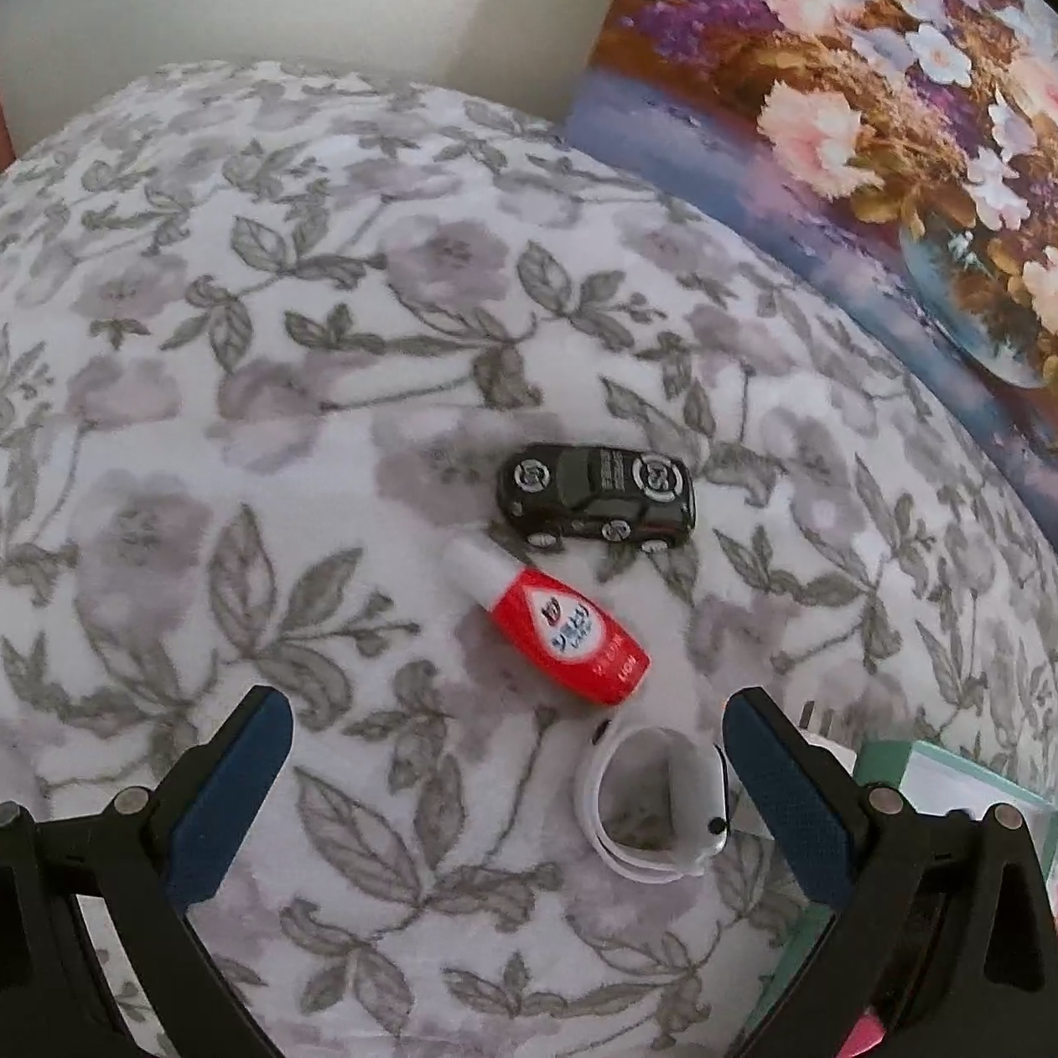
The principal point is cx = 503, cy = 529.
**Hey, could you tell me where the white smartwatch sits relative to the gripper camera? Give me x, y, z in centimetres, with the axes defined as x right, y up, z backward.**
(5.4, -9.2, -16.2)

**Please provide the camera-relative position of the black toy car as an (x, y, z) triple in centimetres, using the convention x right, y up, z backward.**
(3.0, 1.6, -16.8)

